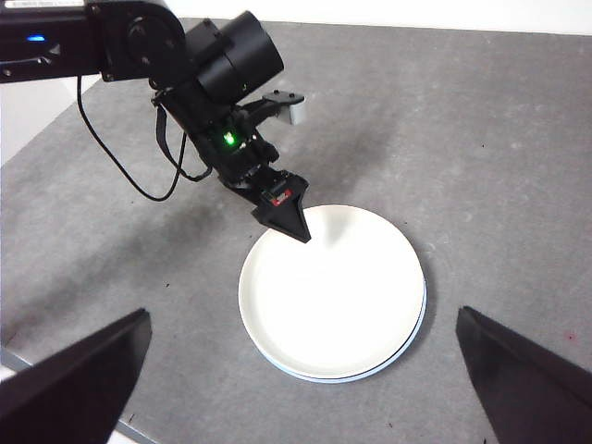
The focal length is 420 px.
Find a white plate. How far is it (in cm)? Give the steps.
Pixel: (331, 305)
Edge pixels: (252, 339), (414, 250)
Apparent size = √((414 − 252)² + (339 − 250)²) = 185 px
True size ≈ 19.9 cm
Distance = focal length × true size ÷ apparent size = 420 × 19.9 ÷ 185 = 45.2 cm
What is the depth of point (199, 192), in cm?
62.5
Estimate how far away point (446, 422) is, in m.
0.38
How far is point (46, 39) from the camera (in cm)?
28.1
